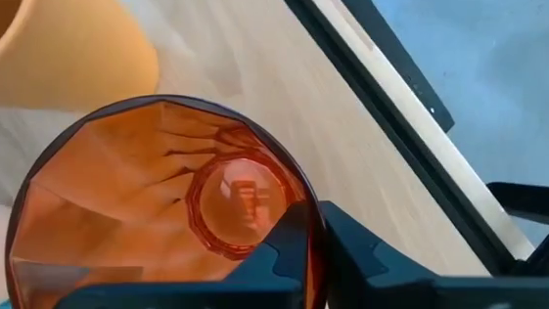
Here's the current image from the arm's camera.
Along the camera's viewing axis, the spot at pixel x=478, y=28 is 111 cm out.
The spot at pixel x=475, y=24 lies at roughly 111 cm from the camera.
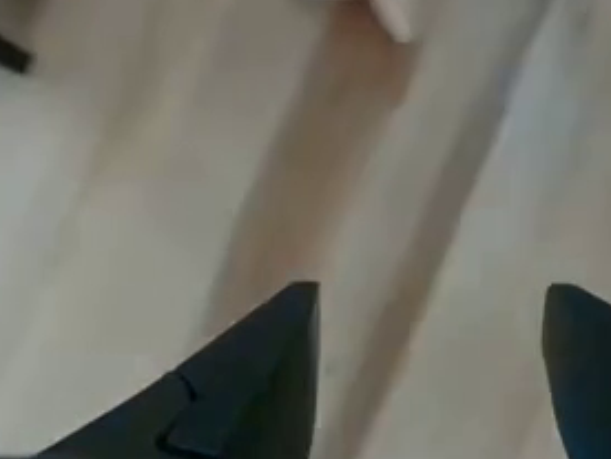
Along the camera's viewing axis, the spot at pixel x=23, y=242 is 33 cm out.
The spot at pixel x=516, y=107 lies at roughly 30 cm from the camera.
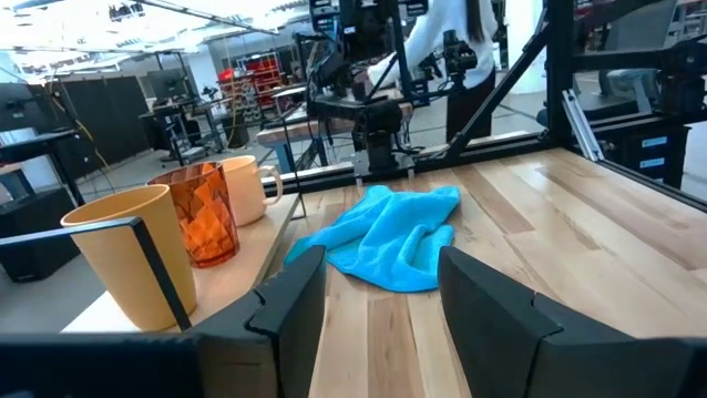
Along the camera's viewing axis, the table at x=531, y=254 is 41 cm out.
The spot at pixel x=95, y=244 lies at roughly 29 cm from the camera.
